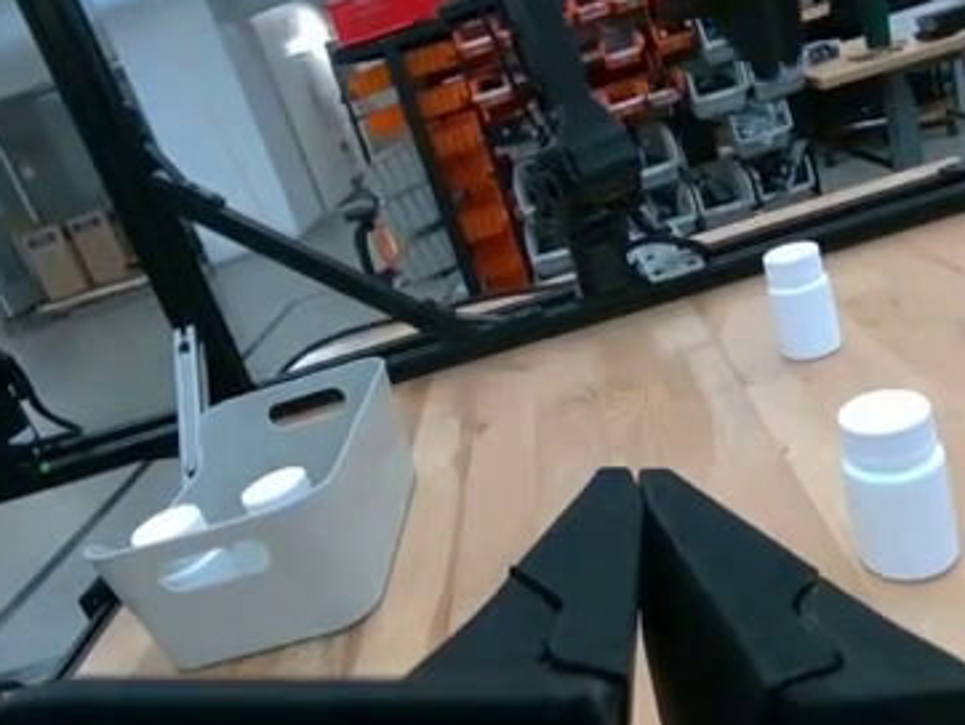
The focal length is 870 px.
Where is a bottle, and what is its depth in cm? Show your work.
Position in the image: (894, 451)
Endpoints: (882, 390), (912, 579)
Size in the image = sqrt((912 - 882)^2 + (579 - 390)^2) = 191 px
Actual size ≈ 8.0 cm
Depth = focal length * actual size / size in the image = 870 * 8.0 / 191 = 36.4 cm
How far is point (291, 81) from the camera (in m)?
5.40
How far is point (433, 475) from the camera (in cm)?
59.5
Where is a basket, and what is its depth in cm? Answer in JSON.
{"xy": [385, 6], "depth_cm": 264.8}
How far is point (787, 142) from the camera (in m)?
2.60
